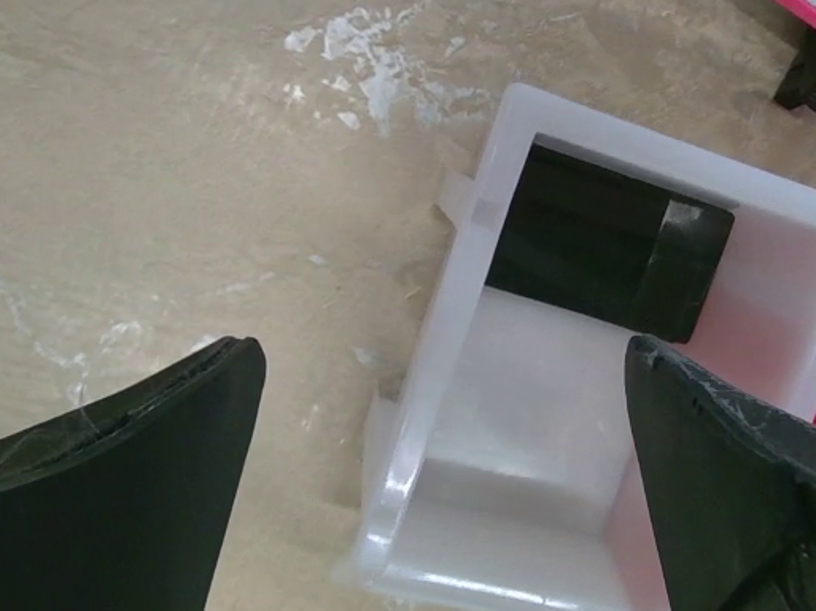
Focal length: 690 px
the white bin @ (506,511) left/right of gripper = right
depth at the white bin = 28.0 centimetres
